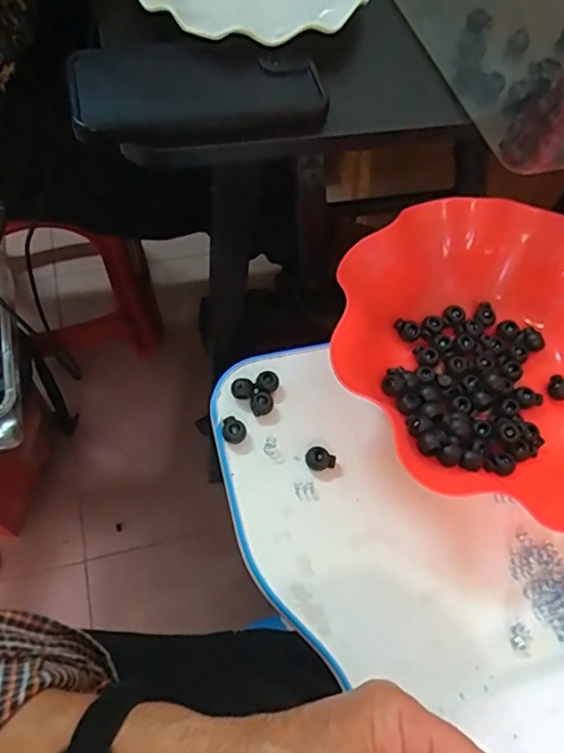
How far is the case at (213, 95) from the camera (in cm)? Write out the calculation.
Edges: (70, 97), (329, 97)
Real span ≈ 16.8 cm
Apparent span = 329 - 70 = 259 px
Focal length ≈ 570 px
Depth = focal length · real span / apparent span = 570 · 16.8 / 259 = 37.0 cm
